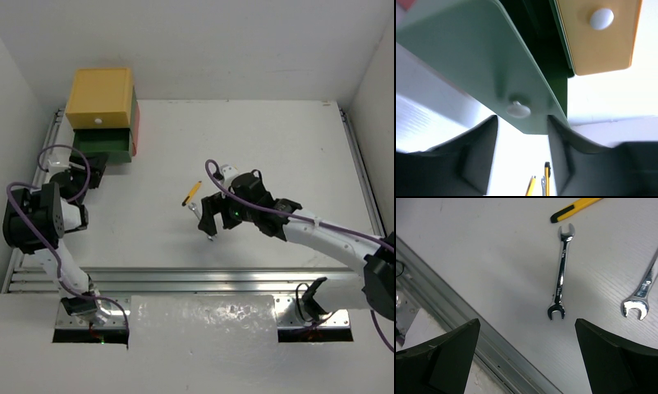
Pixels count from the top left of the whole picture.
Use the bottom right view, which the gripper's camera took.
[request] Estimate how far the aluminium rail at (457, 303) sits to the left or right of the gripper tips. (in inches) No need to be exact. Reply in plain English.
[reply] For the fingers to line up with the aluminium rail at (457, 303), the hand should shift 6 in to the left.
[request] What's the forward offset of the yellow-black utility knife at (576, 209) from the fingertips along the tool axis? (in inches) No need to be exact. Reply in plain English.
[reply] The approach-axis offset between the TCP and the yellow-black utility knife at (576, 209) is 7 in.
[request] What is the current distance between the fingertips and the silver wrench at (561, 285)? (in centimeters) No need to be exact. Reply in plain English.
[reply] From the fingertips, the distance to the silver wrench at (561, 285) comes to 12 cm.
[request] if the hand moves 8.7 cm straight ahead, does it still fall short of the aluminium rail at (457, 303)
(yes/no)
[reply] Yes.
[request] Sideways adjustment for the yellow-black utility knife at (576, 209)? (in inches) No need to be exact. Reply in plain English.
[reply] The side offset from the fingertips to the yellow-black utility knife at (576, 209) works out to 3 in to the right.
